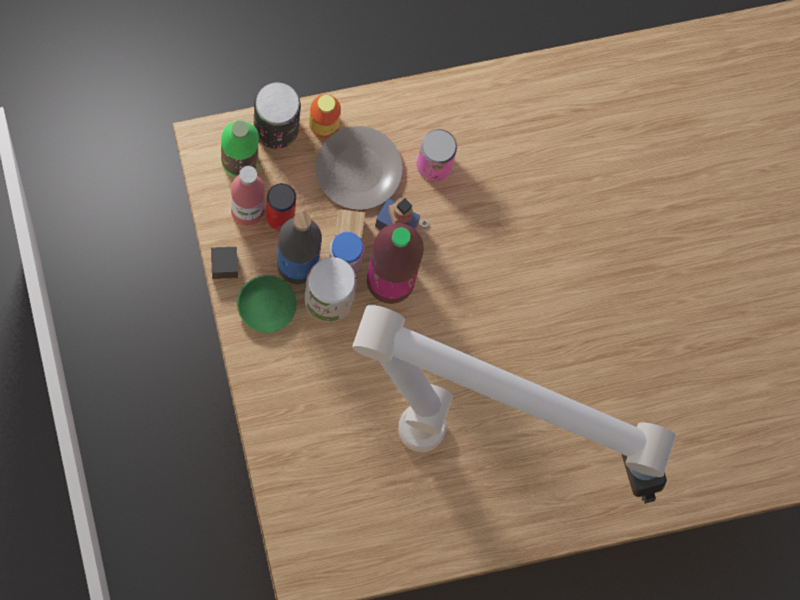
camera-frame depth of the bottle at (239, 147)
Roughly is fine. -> 4.9 metres
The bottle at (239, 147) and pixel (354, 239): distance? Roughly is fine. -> 0.3 metres
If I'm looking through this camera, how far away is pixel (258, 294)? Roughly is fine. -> 5.0 metres
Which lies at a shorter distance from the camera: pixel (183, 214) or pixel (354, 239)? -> Pixel (354, 239)
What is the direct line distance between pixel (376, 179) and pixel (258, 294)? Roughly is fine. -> 0.3 metres
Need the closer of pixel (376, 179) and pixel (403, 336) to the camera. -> Pixel (403, 336)
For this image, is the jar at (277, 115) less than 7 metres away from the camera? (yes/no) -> Yes
